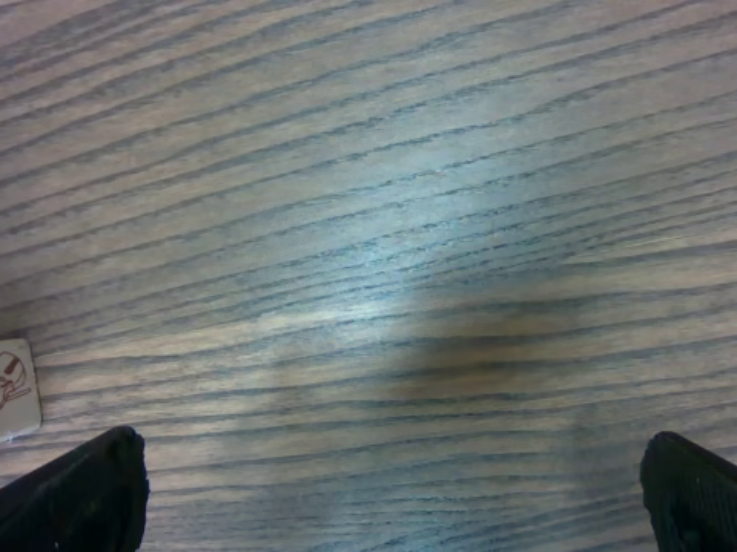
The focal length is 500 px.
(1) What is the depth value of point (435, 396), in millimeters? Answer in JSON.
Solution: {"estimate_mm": 152}
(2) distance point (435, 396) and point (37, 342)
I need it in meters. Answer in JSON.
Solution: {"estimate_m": 0.131}
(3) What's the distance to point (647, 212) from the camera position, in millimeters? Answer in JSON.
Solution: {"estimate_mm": 144}
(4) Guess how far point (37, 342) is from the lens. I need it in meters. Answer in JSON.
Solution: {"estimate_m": 0.171}
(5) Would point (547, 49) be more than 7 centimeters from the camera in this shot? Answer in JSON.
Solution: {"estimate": true}
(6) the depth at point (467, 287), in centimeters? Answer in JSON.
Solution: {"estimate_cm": 15.1}
